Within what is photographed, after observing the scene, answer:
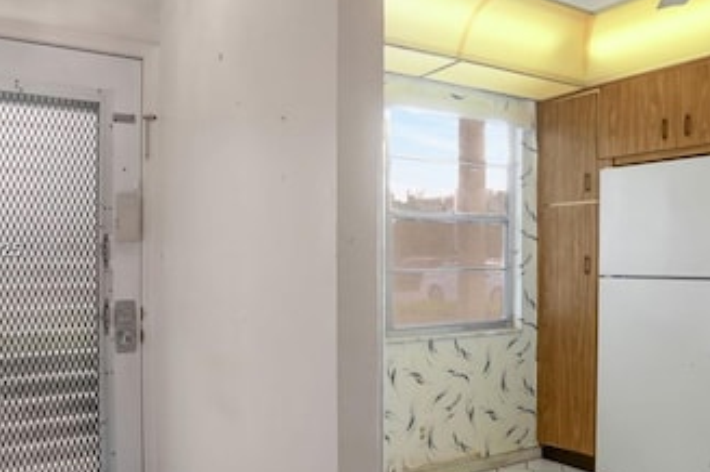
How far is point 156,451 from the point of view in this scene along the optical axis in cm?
300

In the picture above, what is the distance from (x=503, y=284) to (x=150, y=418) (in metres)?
2.27

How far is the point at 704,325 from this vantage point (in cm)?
303

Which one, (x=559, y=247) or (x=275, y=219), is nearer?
(x=275, y=219)

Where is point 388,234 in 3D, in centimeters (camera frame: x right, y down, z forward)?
(21, 0, 374)

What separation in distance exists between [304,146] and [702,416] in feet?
8.27

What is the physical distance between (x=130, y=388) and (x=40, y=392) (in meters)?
0.35

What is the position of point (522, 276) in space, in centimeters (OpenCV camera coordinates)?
(111, 26, 414)

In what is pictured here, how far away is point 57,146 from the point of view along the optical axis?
9.51 feet

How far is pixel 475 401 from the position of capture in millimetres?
3887

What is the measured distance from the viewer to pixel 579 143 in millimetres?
3896

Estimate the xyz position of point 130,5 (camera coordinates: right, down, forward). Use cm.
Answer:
(-96, -101, 302)

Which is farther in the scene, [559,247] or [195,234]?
[559,247]

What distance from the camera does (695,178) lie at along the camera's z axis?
122 inches

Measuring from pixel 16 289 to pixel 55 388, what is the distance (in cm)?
44

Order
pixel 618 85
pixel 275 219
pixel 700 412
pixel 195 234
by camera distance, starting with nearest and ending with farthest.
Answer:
pixel 275 219, pixel 195 234, pixel 700 412, pixel 618 85

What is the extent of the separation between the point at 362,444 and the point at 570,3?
2.91m

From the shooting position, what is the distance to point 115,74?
3.02 meters

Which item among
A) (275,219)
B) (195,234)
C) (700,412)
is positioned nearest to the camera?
(275,219)

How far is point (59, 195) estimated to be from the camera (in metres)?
2.89

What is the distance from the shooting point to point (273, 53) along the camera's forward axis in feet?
6.44

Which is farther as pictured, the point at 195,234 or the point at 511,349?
the point at 511,349

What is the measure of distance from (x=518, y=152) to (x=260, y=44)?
8.31 ft
